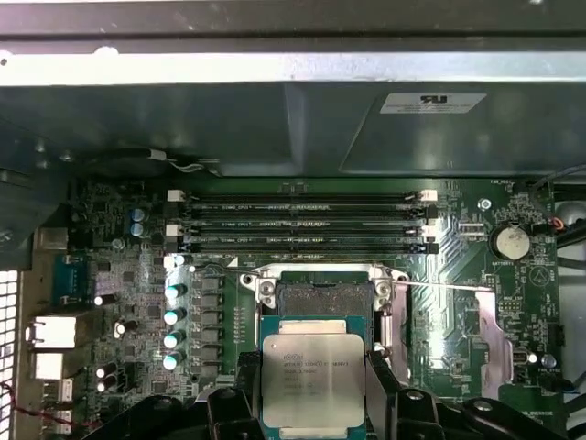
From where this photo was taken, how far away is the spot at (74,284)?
~219 mm
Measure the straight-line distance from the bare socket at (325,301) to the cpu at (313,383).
~73 mm
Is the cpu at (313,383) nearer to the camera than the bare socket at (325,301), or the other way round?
the cpu
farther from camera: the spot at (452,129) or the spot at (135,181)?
the spot at (135,181)
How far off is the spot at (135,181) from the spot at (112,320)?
~87 mm
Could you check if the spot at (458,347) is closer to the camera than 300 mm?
yes
